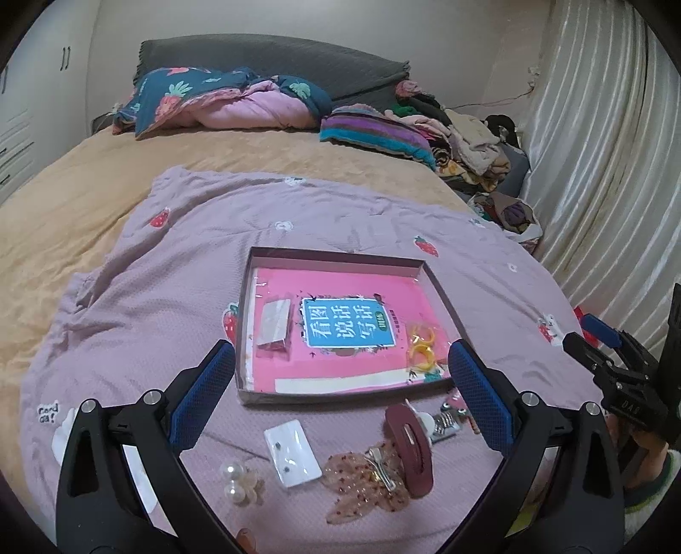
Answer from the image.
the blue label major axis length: 0.124m
